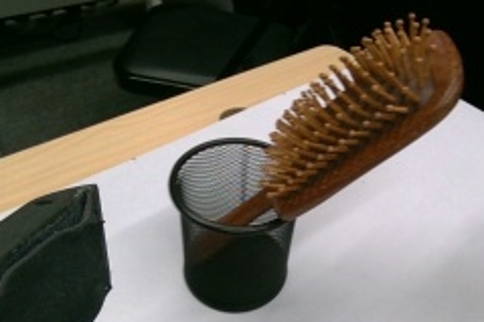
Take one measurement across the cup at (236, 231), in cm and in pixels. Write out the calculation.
True size ≈ 12.9 cm
Opposite edges: (220, 140), (250, 310)
Size in the image = √((250 - 220)² + (310 - 140)²) = 173 px
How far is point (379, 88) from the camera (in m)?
0.203
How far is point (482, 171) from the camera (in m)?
0.484
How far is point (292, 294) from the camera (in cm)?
35.0
